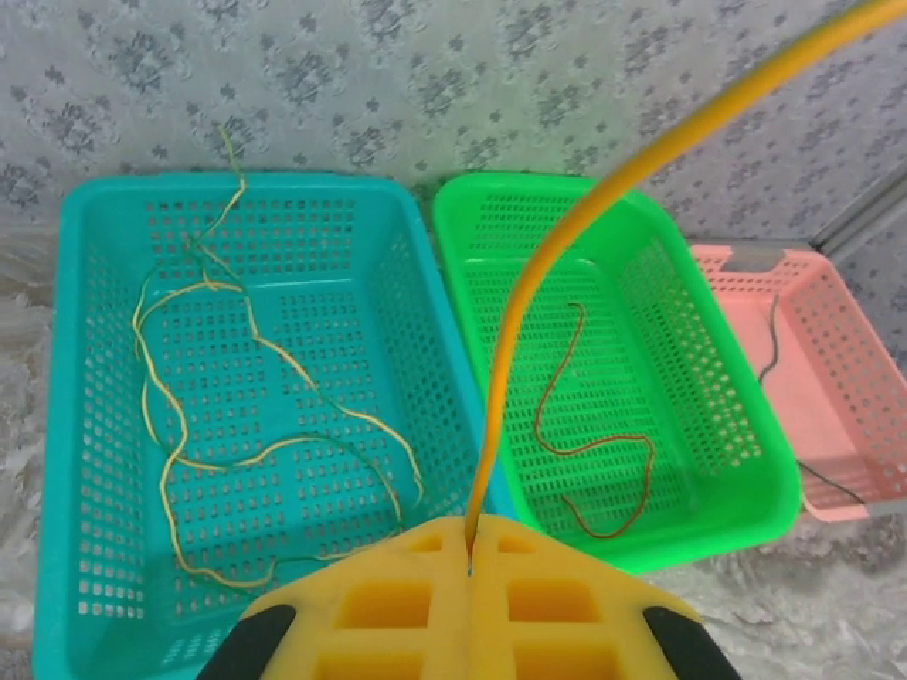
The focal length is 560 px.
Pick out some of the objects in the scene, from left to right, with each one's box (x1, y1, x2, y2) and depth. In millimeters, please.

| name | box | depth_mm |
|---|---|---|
| teal plastic basket | [34, 174, 482, 680] | 537 |
| green plastic basket | [434, 173, 801, 572] | 578 |
| pink plastic basket | [693, 245, 907, 521] | 636 |

